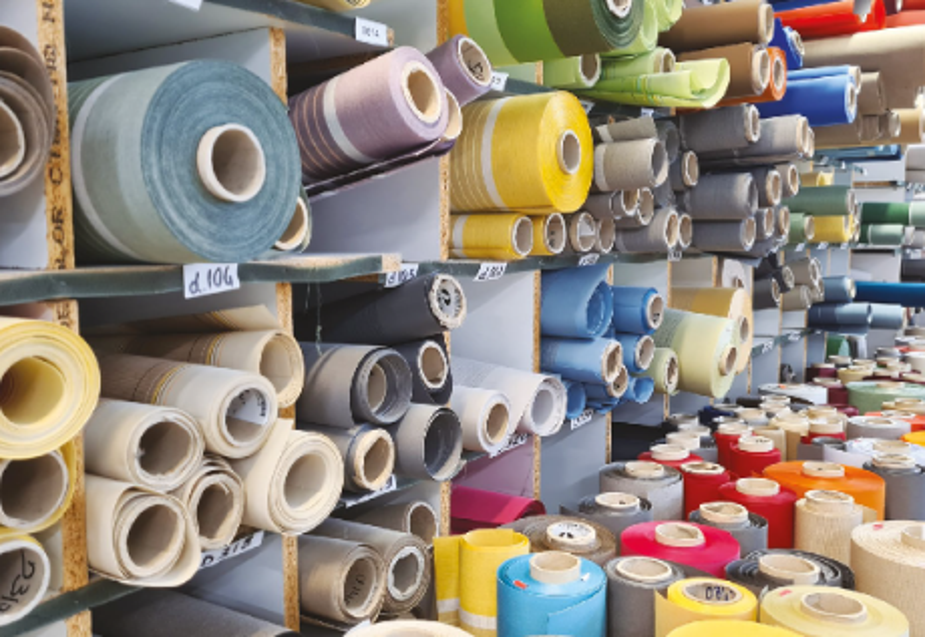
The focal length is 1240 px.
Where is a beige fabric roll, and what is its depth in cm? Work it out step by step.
Pixel: (198, 396)
Edge pixels: (101, 364), (270, 422)
Size in pixels = sqrt((270 - 101)**2 + (422 - 364)**2) = 179 px
Physical size ~ 25.2 cm
Distance from the camera = focal length * physical size / size in pixels = 1240 * 25.2 / 179 = 174.6 cm
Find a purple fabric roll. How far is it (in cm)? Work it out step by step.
Pixel: (368, 115)
Edge pixels: (300, 147), (439, 81)
Size in pixels = sqrt((439 - 300)**2 + (147 - 81)**2) = 154 px
Physical size ~ 23.8 cm
Distance from the camera = focal length * physical size / size in pixels = 1240 * 23.8 / 154 = 191.6 cm
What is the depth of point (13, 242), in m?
1.584
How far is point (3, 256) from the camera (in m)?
1.590
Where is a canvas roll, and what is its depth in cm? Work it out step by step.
Pixel: (194, 191)
Edge pixels: (71, 165), (296, 165)
Size in pixels = 296 - 71 = 225 px
Physical size ~ 29.1 cm
Distance from the camera = focal length * physical size / size in pixels = 1240 * 29.1 / 225 = 160.4 cm
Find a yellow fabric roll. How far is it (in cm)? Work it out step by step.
Pixel: (831, 613)
Edge pixels: (763, 605), (907, 621)
Size in pixels = sqrt((907 - 763)**2 + (621 - 605)**2) = 145 px
Physical size ~ 21.3 cm
Distance from the camera = focal length * physical size / size in pixels = 1240 * 21.3 / 145 = 182.2 cm
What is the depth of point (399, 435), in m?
2.062
